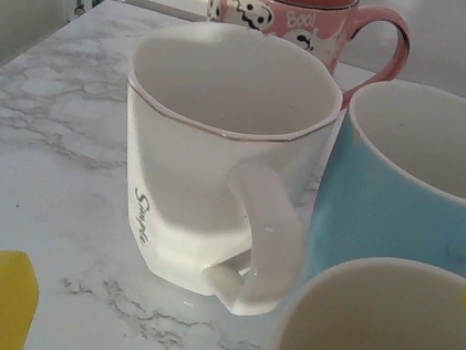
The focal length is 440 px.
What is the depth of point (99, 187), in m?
0.26
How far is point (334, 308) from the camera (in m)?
0.12
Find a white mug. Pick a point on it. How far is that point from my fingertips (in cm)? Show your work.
Where the fingertips would meet: at (250, 278), depth ≈ 9.5 cm
White mug: at (216, 157), depth ≈ 14.2 cm
Forward = object depth - fingertip depth = 14.2 - 9.5 = 4.7 cm
Right of the fingertips ≈ -1.1 cm
Down from the fingertips ≈ -2.5 cm
Distance = sqrt(forward^2 + right^2 + down^2) = sqrt(4.7^2 + (-1.1)^2 + (-2.5)^2) = 5.4 cm
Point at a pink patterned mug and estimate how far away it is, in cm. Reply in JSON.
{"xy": [281, 2], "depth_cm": 21.7}
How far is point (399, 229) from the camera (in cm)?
15.9
